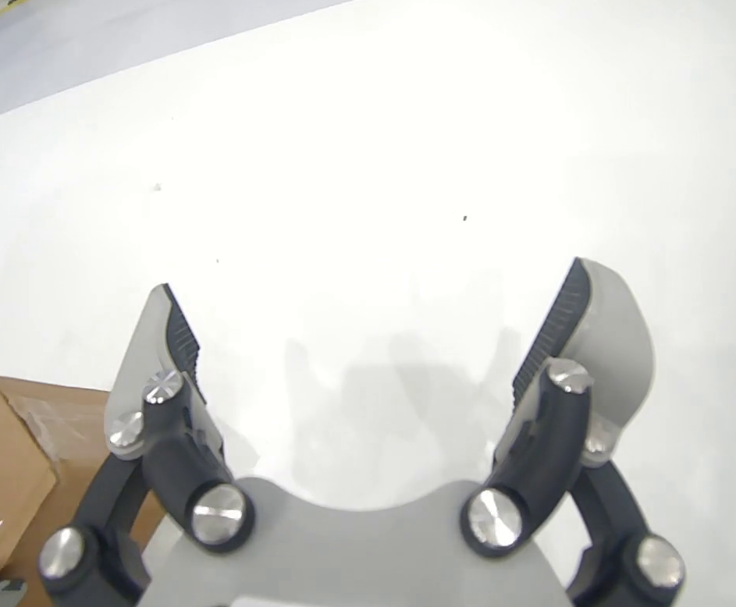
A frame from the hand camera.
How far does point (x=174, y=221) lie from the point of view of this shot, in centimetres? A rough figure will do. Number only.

28

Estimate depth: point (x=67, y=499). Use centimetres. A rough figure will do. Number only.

15

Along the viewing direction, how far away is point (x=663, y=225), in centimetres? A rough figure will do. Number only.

20

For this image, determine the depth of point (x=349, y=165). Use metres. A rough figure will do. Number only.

0.26

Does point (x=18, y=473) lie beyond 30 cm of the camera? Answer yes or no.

No.

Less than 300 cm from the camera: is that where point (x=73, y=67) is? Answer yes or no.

Yes.

